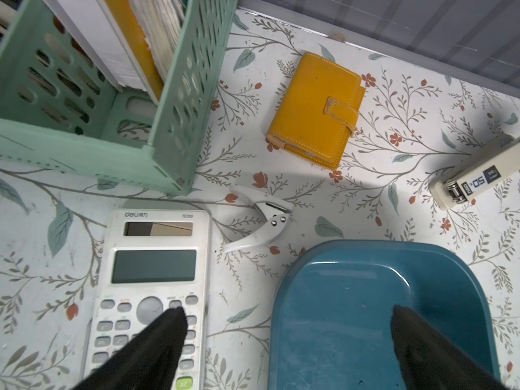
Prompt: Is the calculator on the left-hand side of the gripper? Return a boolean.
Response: True

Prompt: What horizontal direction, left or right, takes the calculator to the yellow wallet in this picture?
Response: Right.

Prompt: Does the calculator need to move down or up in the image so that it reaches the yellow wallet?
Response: Up.

